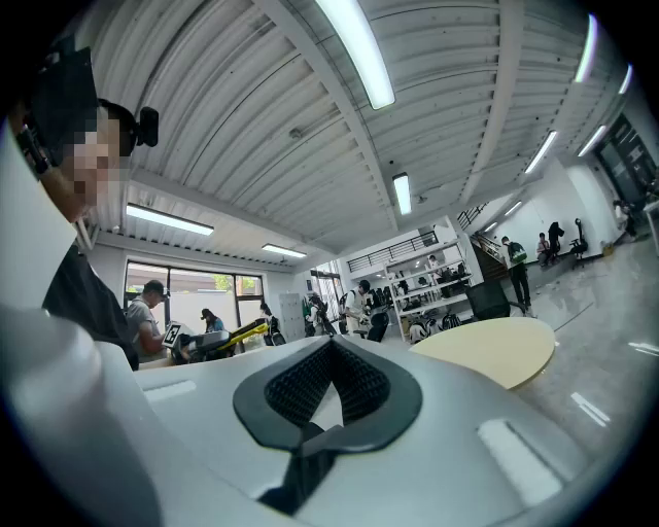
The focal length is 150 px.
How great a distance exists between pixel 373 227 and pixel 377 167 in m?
2.29

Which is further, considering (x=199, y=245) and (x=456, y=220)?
(x=456, y=220)

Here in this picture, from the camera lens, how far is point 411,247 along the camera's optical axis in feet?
27.12

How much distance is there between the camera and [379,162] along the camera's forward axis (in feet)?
6.05

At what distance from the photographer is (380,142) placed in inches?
60.39

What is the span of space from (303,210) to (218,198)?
1335 mm

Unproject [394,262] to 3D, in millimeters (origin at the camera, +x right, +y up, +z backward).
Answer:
(1552, -50, -3575)

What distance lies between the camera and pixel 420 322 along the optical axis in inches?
113.39

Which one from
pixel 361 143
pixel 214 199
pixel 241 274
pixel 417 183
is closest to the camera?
pixel 361 143

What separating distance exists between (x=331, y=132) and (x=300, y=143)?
34.1cm

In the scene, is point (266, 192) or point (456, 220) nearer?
point (266, 192)

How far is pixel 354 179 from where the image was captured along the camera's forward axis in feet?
6.94

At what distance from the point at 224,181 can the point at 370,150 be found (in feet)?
5.70

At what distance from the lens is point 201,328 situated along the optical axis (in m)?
2.87

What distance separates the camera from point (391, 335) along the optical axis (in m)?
3.85

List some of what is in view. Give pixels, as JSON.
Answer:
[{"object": "table", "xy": [496, 351]}]

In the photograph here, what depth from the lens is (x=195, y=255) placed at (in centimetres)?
281.9

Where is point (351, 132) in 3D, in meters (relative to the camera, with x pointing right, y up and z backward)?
(0.223, 1.353, -1.350)
